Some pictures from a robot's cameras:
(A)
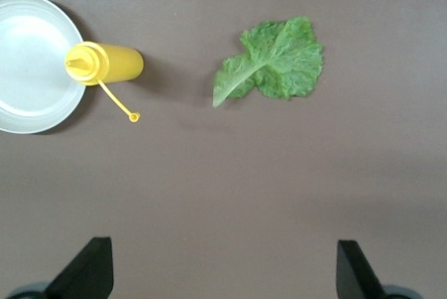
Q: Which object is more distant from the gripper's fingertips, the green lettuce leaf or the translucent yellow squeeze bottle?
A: The green lettuce leaf
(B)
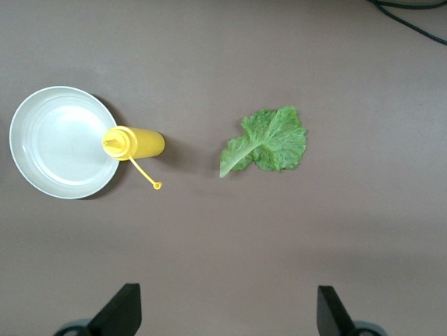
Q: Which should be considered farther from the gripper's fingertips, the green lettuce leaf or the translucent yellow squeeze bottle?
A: The green lettuce leaf
